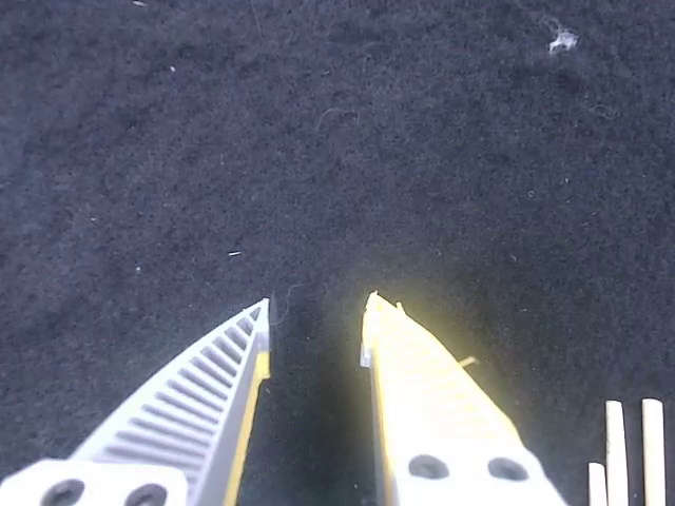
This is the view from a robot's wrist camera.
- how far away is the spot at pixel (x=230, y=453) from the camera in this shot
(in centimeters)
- about 9.0cm
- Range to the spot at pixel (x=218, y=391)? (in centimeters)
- about 9.6cm
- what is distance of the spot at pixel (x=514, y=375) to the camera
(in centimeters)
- about 15.3cm
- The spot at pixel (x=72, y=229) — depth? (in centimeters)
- about 13.0cm
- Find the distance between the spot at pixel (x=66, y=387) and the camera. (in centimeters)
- about 13.0cm
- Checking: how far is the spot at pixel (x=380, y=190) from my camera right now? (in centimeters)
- about 14.4cm
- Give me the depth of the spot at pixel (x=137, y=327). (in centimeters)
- about 13.3cm
